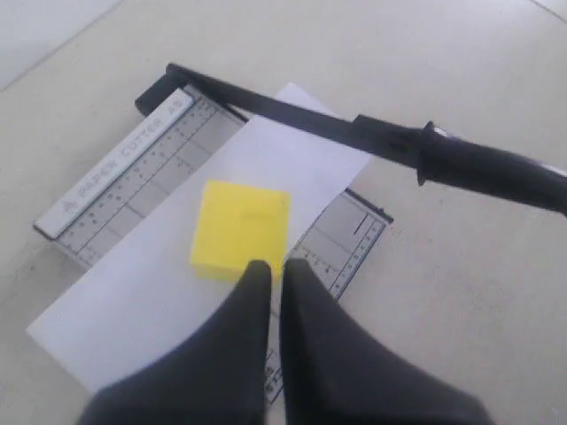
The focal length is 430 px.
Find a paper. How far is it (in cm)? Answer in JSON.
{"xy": [134, 310], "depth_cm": 31.3}
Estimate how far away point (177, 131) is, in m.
0.369
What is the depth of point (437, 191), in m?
0.419
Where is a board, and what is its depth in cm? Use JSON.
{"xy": [125, 173], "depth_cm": 35.0}
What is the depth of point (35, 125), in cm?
40.5
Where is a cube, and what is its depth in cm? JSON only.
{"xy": [240, 228], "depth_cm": 29.4}
